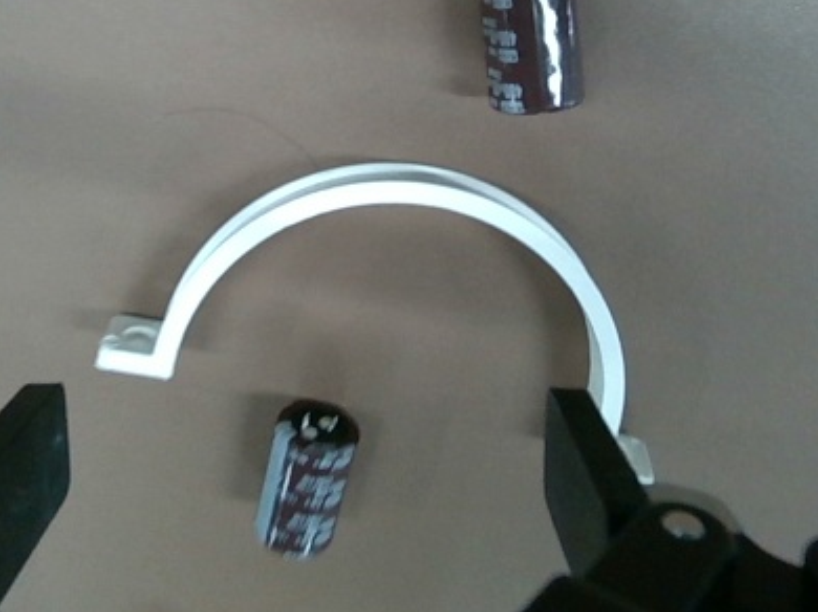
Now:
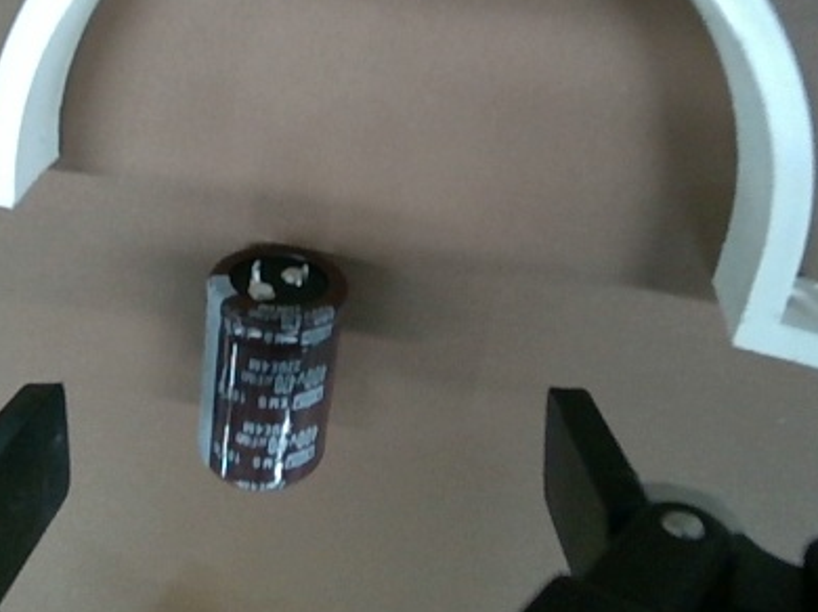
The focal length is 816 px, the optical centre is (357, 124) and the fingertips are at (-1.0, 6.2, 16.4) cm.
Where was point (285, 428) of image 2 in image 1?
[318, 519]
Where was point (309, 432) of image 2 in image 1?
[330, 522]
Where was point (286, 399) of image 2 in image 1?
[321, 500]
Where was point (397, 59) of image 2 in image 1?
[400, 304]
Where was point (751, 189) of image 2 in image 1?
[593, 383]
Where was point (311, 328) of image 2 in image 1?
[341, 457]
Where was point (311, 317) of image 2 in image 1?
[341, 451]
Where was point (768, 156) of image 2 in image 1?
[601, 367]
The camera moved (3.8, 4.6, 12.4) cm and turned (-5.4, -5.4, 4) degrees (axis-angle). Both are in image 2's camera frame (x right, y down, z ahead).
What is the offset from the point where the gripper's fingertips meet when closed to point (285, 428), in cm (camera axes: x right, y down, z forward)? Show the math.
Match in image 1: (318, 519)
Lens distortion: small
Corrected for the turn = (318, 519) rotated by (5.4, 5.4, -4) degrees = (419, 428)
Disparity in x = 419 - 285 = 134 px
Pixels from centre = 419 - 357 = 62 px
Depth = (focal length * move right - pixels from centre * move ahead) / disparity = (816 * 3.8 - 62 * 12.4) / 134 = (3100.8 - 768.8) / 134 = 2332 / 134 = 17.4 cm
Right of the camera = (x - centre x) * depth / focal length = (285 - 357) * 17.4 / 816 = -1.5 cm
Down from the camera = (y - centre y) * depth / focal length = (428 - 124) * 17.4 / 816 = 6.5 cm
From the fingertips = (right, down, depth) - fingertips = (-1.5, 6.5, 17.4) - (-1.0, 6.2, 16.4) = (-0.5, 0.3, 1.0) cm
Between the fingers? maybe
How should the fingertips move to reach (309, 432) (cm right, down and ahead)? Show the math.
Match in image 1: (330, 522)
Lens distortion: small
Corrected for the turn = (330, 522) rotated by (5.4, 5.4, -4) degrees = (431, 430)
Disparity in x = 431 - 309 = 122 px
Pixels from centre = 431 - 357 = 74 px
Depth = (focal length * move right - pixels from centre * move ahead) / disparity = (816 * 3.8 - 74 * 12.4) / 122 = (3100.8 - 917.6) / 122 = 2183.2 / 122 = 17.9 cm
Right of the camera = (x - centre x) * depth / focal length = (309 - 357) * 17.9 / 816 = -1.1 cm
Down from the camera = (y - centre y) * depth / focal length = (432 - 124) * 17.9 / 816 = 6.8 cm
From the fingertips = (right, down, depth) - fingertips = (-1.1, 6.8, 17.9) - (-1.0, 6.2, 16.4) = (-0.1, 0.6, 1.5) cm
Between the fingers? maybe
